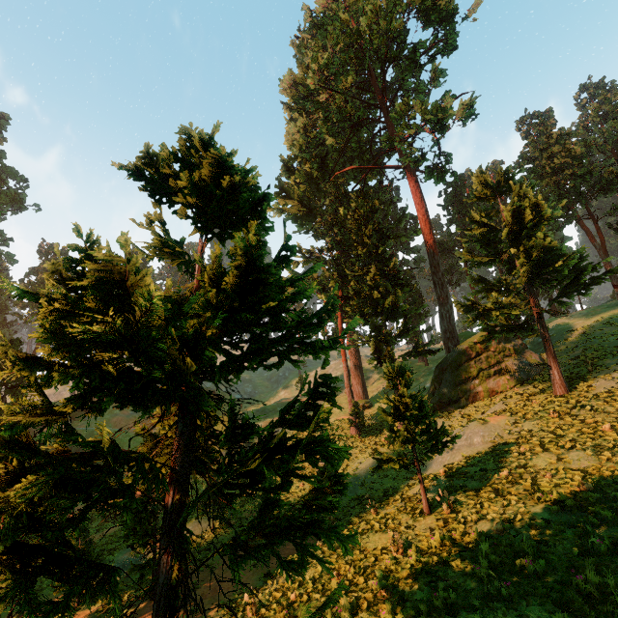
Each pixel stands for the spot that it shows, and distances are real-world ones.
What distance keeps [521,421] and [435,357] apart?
3849cm

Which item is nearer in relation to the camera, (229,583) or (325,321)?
(325,321)

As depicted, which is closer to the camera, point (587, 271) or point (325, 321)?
point (325, 321)

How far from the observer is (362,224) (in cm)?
3189

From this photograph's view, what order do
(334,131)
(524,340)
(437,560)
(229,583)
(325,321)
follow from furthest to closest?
(334,131), (524,340), (229,583), (437,560), (325,321)

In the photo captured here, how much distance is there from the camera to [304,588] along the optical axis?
11375 mm

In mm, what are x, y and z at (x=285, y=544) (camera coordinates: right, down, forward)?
(-1281, 12734, 16734)

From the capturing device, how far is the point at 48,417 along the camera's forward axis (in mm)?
3334

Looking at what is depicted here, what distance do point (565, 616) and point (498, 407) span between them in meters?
18.1

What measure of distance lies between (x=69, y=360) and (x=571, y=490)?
45.2 ft

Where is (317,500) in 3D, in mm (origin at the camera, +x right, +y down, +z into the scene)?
(156, 3652, 5887)

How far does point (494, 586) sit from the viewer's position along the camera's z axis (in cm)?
698

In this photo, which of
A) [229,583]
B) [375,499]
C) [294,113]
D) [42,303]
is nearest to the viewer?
[42,303]

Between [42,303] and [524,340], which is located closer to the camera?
[42,303]

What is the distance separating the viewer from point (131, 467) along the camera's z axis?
12.5 ft

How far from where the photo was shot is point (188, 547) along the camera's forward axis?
14.5 feet

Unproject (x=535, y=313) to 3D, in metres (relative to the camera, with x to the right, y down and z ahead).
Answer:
(14.91, 0.29, 20.34)

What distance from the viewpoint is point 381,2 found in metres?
38.6

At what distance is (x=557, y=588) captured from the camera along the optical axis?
6477 mm

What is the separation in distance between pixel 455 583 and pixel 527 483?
5622 mm

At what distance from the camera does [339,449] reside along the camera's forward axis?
376cm

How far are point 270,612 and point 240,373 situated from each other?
33.8 feet

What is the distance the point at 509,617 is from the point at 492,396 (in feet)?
76.5
